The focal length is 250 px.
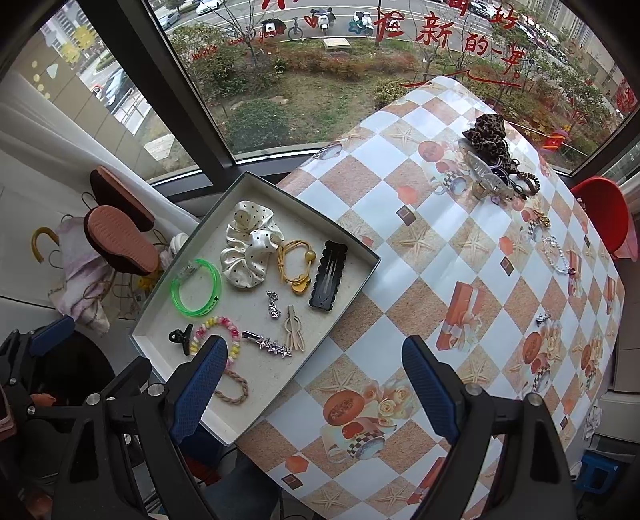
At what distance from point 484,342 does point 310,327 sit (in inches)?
9.34

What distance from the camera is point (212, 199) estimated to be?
85.6 cm

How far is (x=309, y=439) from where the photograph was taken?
0.259m

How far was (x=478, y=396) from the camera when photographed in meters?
0.066

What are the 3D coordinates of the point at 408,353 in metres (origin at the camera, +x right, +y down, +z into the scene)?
(0.045, 0.038, 0.107)

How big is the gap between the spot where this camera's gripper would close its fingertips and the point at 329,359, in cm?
16.5

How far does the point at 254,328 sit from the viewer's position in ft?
0.947

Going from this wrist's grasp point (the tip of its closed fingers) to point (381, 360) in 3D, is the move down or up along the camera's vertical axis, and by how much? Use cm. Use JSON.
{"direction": "down", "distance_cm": 6.8}

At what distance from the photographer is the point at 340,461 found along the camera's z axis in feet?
0.815

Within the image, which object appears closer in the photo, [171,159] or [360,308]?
[360,308]

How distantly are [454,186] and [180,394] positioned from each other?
15.71 inches

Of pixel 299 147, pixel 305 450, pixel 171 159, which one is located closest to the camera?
pixel 305 450

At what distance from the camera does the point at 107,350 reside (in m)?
0.699

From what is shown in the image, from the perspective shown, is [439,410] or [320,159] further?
[320,159]

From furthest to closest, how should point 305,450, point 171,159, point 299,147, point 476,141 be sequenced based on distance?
point 171,159 → point 299,147 → point 476,141 → point 305,450

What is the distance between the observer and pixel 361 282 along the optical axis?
29.1 centimetres

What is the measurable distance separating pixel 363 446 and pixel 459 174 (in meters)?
0.416

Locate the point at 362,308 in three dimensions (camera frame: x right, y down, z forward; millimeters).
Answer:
(59, 42, 290)

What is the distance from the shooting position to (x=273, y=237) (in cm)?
28.1

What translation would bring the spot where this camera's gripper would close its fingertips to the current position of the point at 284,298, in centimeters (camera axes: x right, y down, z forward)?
(-3.6, -0.7, 16.3)

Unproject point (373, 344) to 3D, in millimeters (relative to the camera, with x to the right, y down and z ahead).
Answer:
(71, 85, 280)

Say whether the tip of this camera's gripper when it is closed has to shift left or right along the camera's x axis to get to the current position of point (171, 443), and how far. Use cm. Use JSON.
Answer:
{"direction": "left", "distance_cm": 4.2}

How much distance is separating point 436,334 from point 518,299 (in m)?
0.154

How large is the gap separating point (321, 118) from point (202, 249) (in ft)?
4.201

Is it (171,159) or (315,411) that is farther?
(171,159)

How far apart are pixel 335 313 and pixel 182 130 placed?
0.599 metres

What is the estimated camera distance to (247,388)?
27.1 cm
